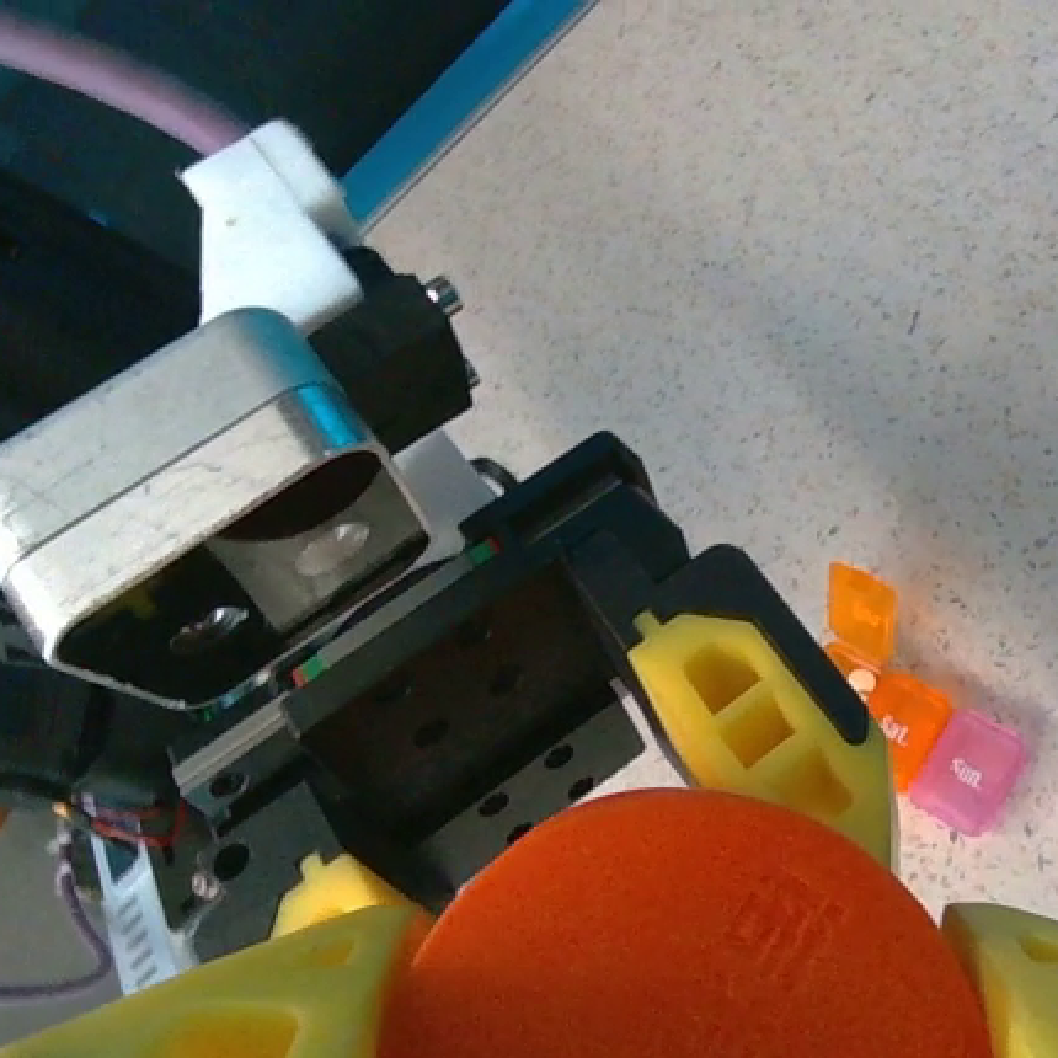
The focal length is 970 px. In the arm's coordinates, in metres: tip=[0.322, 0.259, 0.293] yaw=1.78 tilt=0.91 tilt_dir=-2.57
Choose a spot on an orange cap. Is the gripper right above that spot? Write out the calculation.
Orange cap: pixel (680, 985)
Going straight down, the gripper lands at: (689, 958)
Gap right in the image: about 0.007 m
Gap up in the image: about -0.002 m
Image right, in the arm's axes = (cos(yaw), sin(yaw)) = (cos(1.78), sin(1.78)) = (-0.208, 0.978)
Image up, in the arm's axes = (-sin(yaw), cos(yaw)) = (-0.978, -0.208)
Move = gap right * image right + gap up * image up = 0.007 * (-0.208, 0.978) + (-0.002) * (-0.978, -0.208) = (0.000, 0.007) m
Target = tip + move = (0.322, 0.259) + (0.000, 0.007) = (0.322, 0.266) m
Length of the move = sqrt(0.000^2 + 0.007^2) = 0.007 m
Lined up (within 0.02 m)? 0.007 < 0.02, so yes
